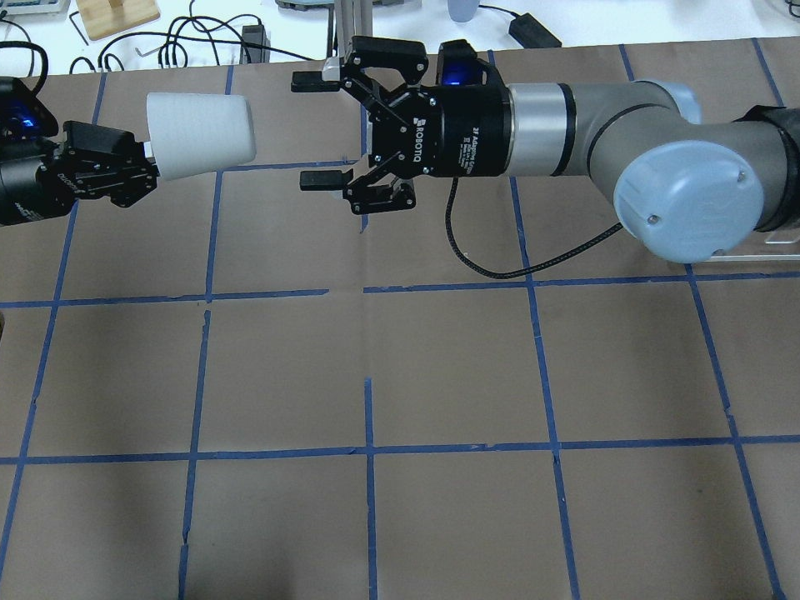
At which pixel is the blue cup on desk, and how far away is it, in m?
(461, 11), 1.187 m
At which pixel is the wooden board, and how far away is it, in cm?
(101, 18), 126.2 cm
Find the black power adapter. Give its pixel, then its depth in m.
(531, 33), 1.153 m
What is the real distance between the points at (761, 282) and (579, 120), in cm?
59.9
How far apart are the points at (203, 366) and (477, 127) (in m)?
0.555
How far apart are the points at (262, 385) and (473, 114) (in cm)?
51.2
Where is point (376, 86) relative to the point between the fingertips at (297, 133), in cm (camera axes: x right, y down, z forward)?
6.5, -3.1, -2.4
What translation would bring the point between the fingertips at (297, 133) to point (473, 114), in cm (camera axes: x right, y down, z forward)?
14.0, -0.4, -3.8
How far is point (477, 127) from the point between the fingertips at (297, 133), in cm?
14.8
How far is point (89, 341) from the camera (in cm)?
87.3
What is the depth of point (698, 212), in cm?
36.3
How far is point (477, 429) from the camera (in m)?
0.792
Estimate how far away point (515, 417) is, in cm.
79.5
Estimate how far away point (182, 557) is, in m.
0.742
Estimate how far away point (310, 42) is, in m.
1.214
